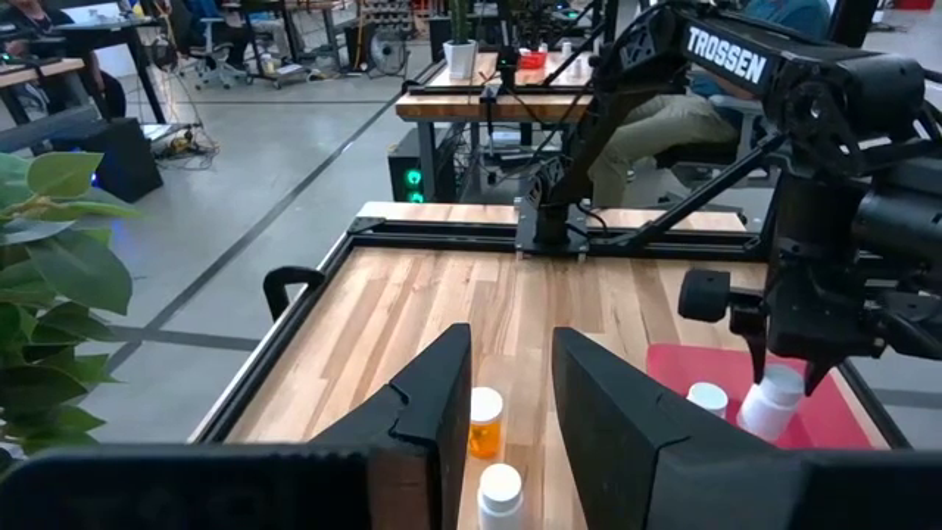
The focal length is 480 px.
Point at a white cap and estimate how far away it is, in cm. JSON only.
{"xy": [502, 483], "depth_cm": 40.9}
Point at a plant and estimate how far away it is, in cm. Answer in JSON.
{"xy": [64, 274], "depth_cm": 16.6}
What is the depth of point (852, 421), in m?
0.452
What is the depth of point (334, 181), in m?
3.437
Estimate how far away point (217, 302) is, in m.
2.265
